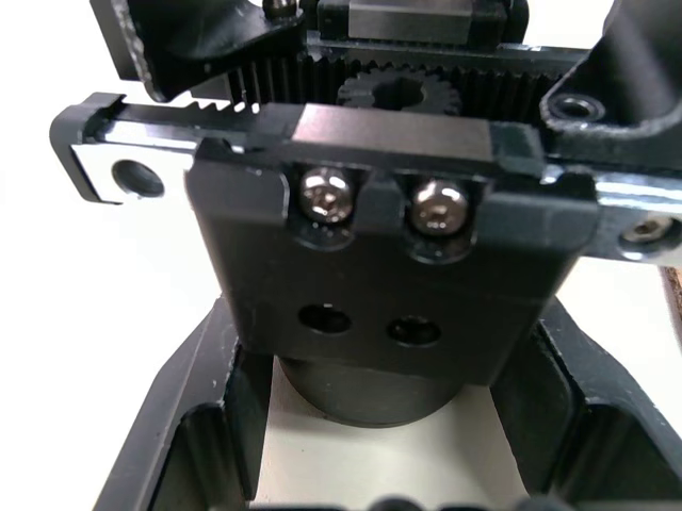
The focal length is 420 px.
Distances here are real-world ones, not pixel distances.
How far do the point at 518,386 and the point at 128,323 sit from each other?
0.282 feet

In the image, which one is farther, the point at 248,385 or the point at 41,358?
the point at 41,358

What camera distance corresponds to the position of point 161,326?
99 millimetres

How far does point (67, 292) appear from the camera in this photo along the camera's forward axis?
0.348 feet

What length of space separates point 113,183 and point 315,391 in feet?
0.156

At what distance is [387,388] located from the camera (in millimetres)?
69

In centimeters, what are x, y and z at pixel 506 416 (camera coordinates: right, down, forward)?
(2.9, 2.9, 7.3)

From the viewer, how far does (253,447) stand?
68 mm

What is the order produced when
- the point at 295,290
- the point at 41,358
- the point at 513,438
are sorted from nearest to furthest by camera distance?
the point at 295,290, the point at 513,438, the point at 41,358

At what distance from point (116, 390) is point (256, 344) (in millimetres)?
54

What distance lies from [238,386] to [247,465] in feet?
0.046

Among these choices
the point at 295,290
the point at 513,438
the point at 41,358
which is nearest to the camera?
the point at 295,290

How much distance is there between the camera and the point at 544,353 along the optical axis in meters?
0.063

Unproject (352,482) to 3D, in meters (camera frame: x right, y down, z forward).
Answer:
(0.002, 0.043, 0.078)

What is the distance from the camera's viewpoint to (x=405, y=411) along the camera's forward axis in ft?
0.254

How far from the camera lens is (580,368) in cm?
6.0

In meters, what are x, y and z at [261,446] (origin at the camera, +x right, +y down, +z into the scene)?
(-0.013, 0.033, 0.071)

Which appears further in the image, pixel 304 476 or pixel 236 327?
pixel 304 476

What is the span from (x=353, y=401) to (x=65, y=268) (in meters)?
0.087

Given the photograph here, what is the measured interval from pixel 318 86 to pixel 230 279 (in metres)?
0.031

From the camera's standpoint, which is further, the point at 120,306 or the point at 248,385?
the point at 120,306

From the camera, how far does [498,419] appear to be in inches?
3.37

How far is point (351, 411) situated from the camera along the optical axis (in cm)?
7.7
